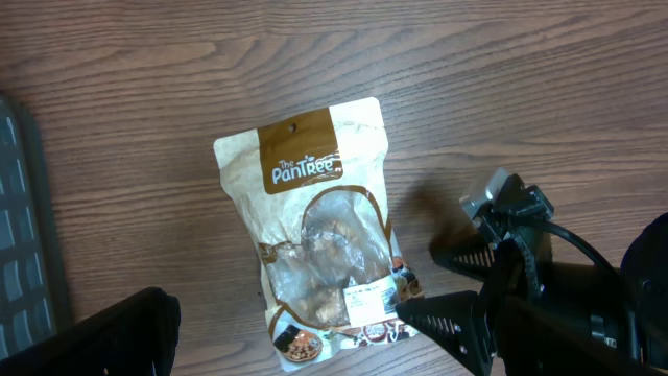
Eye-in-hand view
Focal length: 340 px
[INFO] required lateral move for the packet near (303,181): Left.
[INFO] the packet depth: 0.291 m.
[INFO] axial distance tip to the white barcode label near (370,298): 0.157 m.
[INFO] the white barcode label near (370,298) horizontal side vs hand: Right.
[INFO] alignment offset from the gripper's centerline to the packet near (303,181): 0.028 m to the left; 0.050 m down.
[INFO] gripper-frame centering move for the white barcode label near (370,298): 0.031 m to the right; 0.147 m down.
